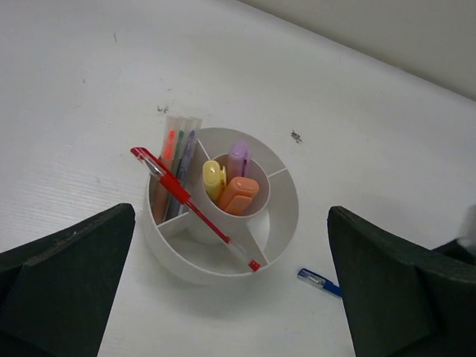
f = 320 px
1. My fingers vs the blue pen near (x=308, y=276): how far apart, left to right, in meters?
Just about 0.086 meters to the right.
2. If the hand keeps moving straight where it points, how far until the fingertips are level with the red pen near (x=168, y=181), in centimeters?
8.6 centimeters ahead.
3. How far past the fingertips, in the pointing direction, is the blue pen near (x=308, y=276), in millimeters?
Close to 68 millimeters.
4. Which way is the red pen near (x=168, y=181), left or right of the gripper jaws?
My answer: left.
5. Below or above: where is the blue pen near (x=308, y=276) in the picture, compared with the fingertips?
The blue pen near (x=308, y=276) appears below the fingertips in the picture.
